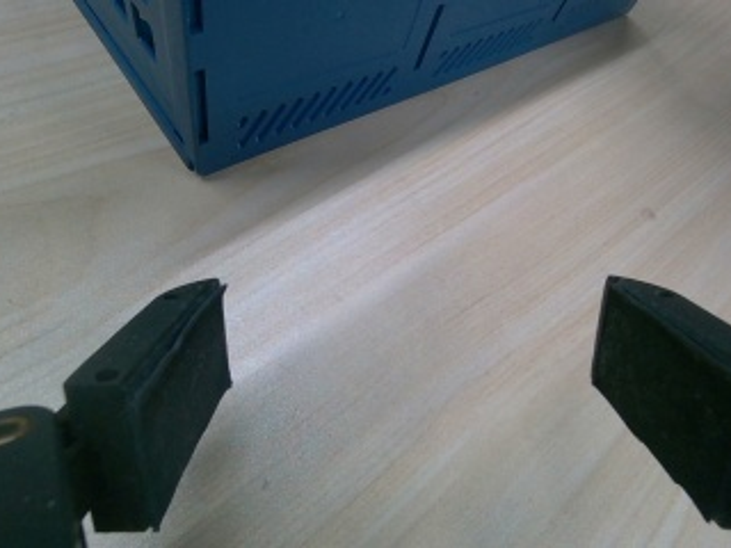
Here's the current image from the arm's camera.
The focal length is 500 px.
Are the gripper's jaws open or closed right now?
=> The gripper's jaws are open, with a wide gap between them.
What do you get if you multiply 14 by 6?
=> 84
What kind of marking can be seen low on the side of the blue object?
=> There are rows of short slanted lines along its lower side.
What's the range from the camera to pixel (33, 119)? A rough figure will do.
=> 0.15 m
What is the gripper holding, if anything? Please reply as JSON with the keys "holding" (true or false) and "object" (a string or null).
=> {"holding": false, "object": null}
